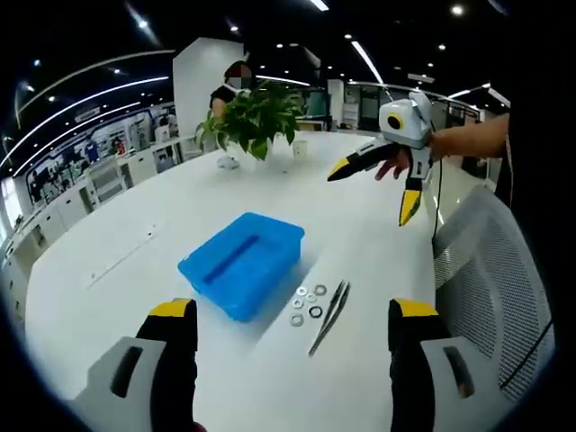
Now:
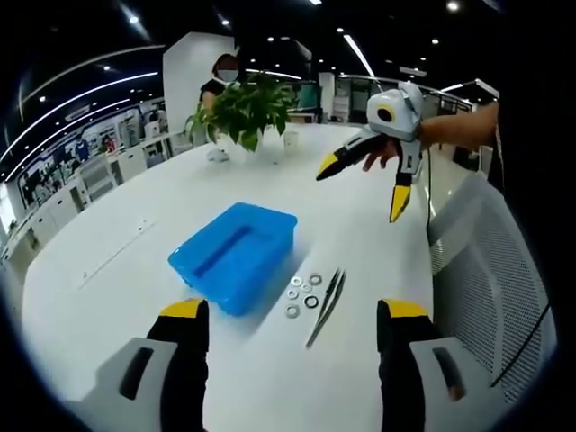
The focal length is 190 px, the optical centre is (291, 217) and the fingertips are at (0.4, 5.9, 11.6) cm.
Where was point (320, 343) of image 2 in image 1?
[323, 351]
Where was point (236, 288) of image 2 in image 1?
[244, 296]
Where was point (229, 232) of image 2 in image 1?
[238, 241]
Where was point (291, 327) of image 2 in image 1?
[295, 335]
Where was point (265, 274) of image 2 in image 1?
[272, 283]
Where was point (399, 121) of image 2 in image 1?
[407, 128]
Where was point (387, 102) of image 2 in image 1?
[396, 110]
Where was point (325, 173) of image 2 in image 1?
[336, 174]
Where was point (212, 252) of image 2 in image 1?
[222, 260]
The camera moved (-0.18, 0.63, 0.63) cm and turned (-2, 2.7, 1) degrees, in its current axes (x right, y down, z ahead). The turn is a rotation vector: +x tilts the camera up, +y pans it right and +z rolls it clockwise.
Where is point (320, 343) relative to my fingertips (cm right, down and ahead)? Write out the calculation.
In image 1: (323, 351)
Lens distortion: too large to triangulate
Depth ≈ 17.6 cm
Right of the camera ≈ 3.2 cm
Down from the camera ≈ 14.1 cm
From the fingertips = (right, down, depth) - fingertips = (3.2, 14.1, 17.6) - (0.4, 5.9, 11.6) = (2.8, 8.2, 6.0) cm
If I closed now, would that point be between the fingertips? no
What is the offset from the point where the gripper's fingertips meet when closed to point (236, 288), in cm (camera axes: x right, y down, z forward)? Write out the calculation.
In image 1: (244, 296)
Lens distortion: small
Corrected for the turn = (244, 296) rotated by (2, -2.7, -1) degrees = (236, 290)
Shift in y = 290 - 288 = 2 px, too small to triangulate
Depth ≈ 18.5 cm
Right of the camera ≈ -5.8 cm
Down from the camera ≈ 7.5 cm
From the fingertips = (right, down, depth) - fingertips = (-5.8, 7.5, 18.5) - (0.4, 5.9, 11.6) = (-6.2, 1.6, 6.9) cm
If I closed now, would that point be between the fingertips? no
